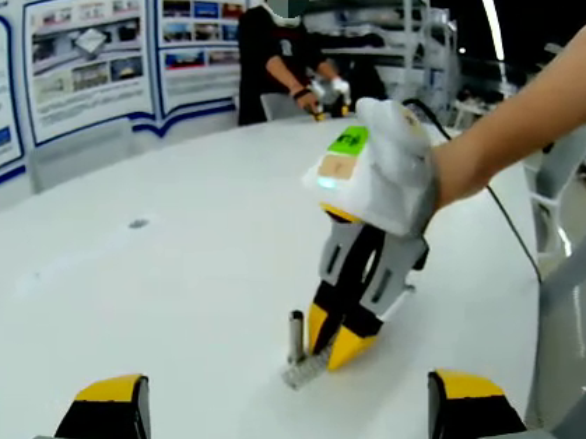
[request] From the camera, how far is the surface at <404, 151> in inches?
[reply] 5.8
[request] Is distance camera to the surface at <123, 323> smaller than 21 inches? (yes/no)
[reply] yes
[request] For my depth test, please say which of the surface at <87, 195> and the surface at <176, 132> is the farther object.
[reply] surface at <176, 132>
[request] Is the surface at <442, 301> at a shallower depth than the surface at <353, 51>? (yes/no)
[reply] yes
